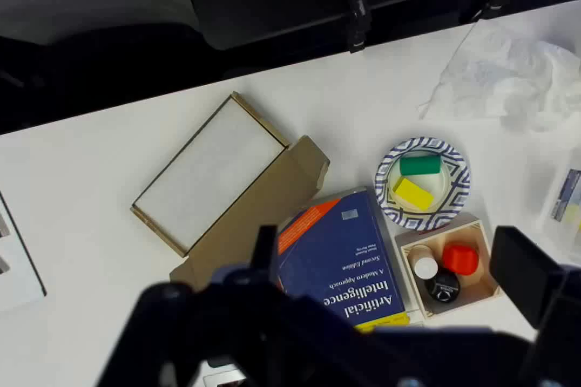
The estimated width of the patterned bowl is 6.1 in.
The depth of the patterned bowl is 26.8 in.
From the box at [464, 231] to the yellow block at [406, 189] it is 4.9 in.
